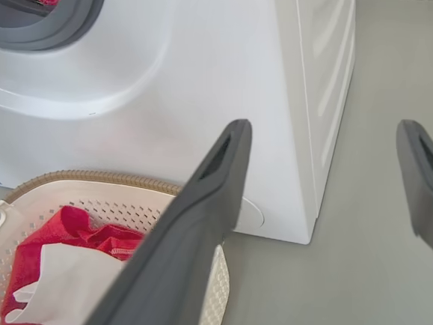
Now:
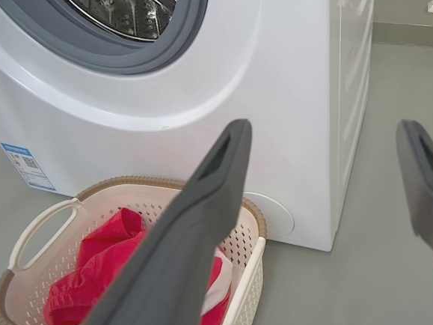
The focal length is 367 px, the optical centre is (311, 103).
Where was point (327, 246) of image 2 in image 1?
[305, 238]
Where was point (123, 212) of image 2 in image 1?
[64, 210]
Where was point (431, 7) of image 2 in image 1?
out of view
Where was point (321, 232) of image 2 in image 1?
[295, 222]
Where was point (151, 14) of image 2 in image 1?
out of view
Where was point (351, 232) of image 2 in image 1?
[333, 218]
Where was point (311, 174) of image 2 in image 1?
[274, 164]
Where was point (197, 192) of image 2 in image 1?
on the gripper
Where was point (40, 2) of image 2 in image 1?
out of view
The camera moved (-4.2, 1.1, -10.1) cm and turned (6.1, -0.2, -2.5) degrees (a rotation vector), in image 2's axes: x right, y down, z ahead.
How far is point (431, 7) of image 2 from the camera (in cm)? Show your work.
In image 1: out of view, so can't triangulate
Depth ≈ 124.0 cm
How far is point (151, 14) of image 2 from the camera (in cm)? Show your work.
In image 1: out of view, so can't triangulate
Depth ≈ 78.5 cm
